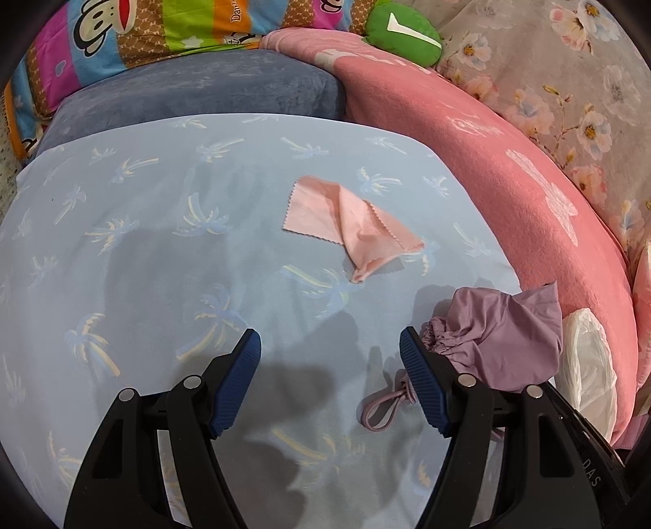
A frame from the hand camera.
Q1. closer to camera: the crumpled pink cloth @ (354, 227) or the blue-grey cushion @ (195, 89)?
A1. The crumpled pink cloth.

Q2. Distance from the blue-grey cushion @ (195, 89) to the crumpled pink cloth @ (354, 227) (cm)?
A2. About 41.3 cm apart.

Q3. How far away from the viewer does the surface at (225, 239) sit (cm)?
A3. Close to 16.1 cm.

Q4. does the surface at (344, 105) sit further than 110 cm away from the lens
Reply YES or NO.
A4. NO.

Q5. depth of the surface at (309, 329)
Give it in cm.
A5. Looks like 14.4 cm.

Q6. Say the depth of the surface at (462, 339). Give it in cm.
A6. Roughly 13.2 cm.

